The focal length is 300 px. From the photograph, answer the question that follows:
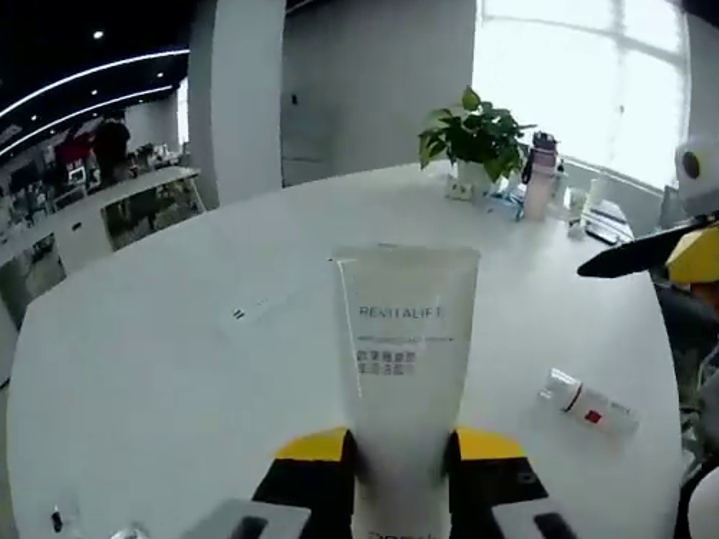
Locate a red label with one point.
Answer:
(591,415)

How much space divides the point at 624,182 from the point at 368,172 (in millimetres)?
1793

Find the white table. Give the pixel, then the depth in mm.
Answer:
(180,387), 285 mm

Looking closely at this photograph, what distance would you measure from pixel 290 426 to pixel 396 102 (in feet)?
9.024

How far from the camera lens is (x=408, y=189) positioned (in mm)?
1024

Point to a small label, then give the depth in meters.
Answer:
[259, 311], 0.412 meters

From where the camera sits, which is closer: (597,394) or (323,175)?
(597,394)

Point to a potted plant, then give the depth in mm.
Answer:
[474,144], 841 mm

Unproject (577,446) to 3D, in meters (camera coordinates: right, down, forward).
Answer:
(0.206, 0.169, 0.197)

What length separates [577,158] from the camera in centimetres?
167.8

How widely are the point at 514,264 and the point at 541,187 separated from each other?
382mm

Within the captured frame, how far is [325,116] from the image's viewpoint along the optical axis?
9.710ft

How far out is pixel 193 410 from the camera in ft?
0.852

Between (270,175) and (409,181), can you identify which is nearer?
(409,181)

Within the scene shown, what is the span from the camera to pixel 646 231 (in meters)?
1.416

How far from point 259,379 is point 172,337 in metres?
0.165

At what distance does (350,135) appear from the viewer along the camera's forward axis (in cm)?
285.6

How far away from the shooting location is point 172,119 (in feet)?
15.191

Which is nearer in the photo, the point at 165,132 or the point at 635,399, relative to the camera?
the point at 635,399

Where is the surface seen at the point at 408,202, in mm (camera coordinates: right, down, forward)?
(140, -196, 866)

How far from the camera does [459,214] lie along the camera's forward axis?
2.587ft
